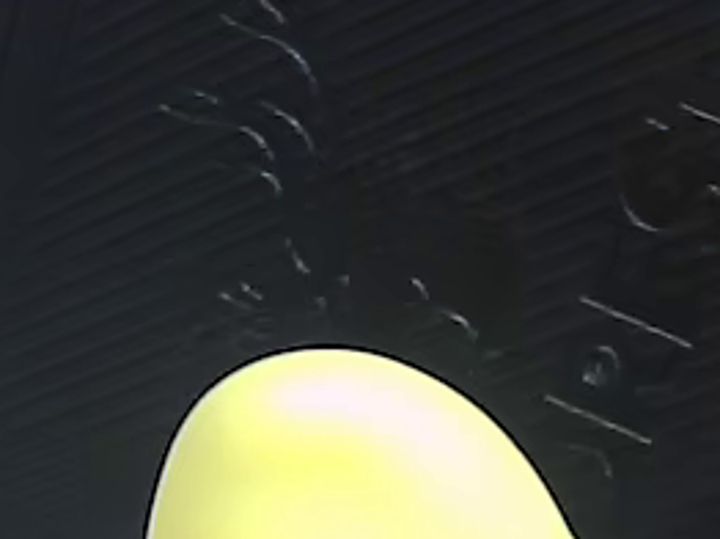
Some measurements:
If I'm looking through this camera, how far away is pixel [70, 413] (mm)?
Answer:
172 mm
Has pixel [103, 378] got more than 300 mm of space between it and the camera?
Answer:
no
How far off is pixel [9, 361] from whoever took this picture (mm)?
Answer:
173 mm
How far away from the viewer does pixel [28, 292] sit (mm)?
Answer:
169 mm
